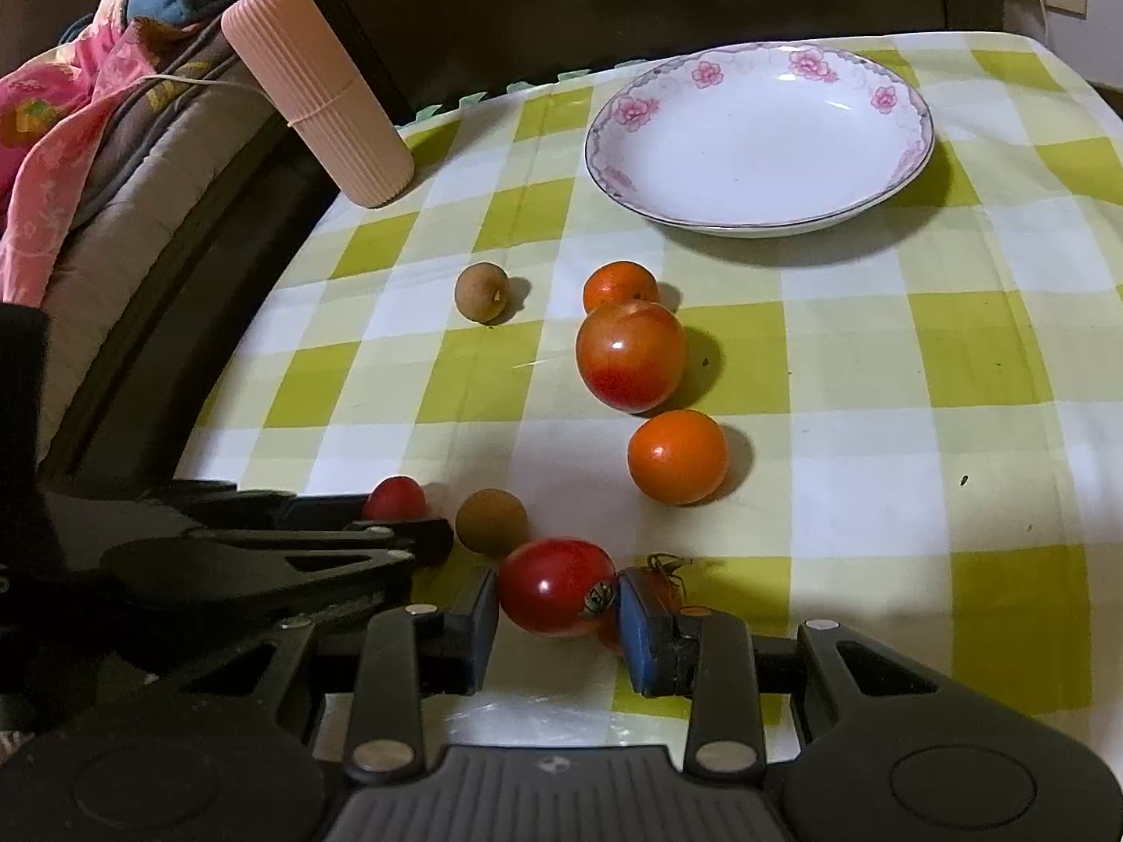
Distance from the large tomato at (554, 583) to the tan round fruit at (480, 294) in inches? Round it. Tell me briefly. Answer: About 7 inches apart.
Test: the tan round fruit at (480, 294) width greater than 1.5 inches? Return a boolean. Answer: false
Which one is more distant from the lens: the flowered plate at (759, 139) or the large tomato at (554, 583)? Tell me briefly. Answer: It would be the flowered plate.
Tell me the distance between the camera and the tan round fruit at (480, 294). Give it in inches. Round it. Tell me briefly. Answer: 11 inches, roughly.
